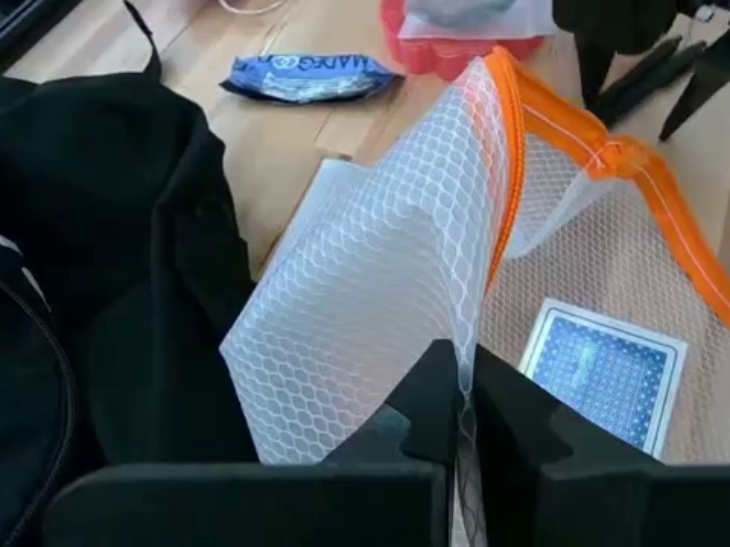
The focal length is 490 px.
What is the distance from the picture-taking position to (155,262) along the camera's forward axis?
0.769 ft

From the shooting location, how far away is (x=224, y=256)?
25.9 cm

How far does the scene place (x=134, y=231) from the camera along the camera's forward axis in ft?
0.92

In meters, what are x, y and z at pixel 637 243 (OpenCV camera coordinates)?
(0.149, -0.016, 0.254)

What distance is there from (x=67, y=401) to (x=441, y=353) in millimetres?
188

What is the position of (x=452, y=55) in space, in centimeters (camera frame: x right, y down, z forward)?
(5.9, -14.5, 32.3)

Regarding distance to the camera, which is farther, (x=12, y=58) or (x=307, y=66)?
(x=12, y=58)

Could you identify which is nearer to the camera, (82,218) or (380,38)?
(82,218)

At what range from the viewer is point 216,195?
0.28m

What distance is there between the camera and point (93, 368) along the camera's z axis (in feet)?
0.78

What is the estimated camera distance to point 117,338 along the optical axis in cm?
24.6

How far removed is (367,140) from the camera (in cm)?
33.6

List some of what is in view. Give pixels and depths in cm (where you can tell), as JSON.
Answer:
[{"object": "blue wrapper", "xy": [294, 72], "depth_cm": 37.1}, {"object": "blue card", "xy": [603, 369], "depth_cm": 22.5}, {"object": "backpack", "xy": [55, 274], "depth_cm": 27.3}, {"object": "mesh pouch", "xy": [379, 260]}]

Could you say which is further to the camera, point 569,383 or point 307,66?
point 307,66

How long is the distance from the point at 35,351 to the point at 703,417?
299mm

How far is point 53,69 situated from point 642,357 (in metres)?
0.51

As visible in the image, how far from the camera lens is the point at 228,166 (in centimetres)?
35.1

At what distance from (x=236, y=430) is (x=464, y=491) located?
0.15 m
